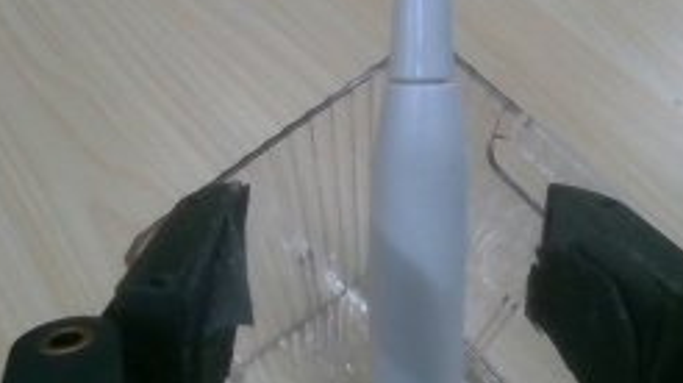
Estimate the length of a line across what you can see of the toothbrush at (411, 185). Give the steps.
Real span ≈ 2.0 cm
Endpoints: (373, 185), (465, 185)
Span in the image = 465 − 373 = 92 px
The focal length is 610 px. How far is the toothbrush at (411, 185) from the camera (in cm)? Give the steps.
Depth = focal length × real span / span in the image = 610 × 2.0 / 92 = 13.3 cm
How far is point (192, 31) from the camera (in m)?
0.302
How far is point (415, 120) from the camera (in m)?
0.131
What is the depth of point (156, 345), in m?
0.069
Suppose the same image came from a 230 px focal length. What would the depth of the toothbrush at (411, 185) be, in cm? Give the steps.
Depth = focal length × real span / span in the image = 230 × 2.0 / 92 = 5.0 cm
